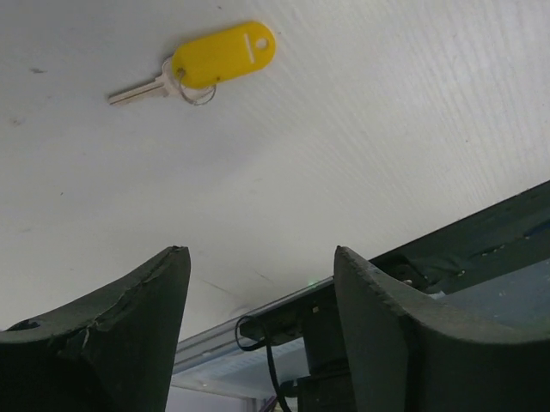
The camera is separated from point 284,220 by 0.279 m.
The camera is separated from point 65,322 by 0.072 m.
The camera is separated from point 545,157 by 0.254 m.
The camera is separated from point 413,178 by 0.257 m.
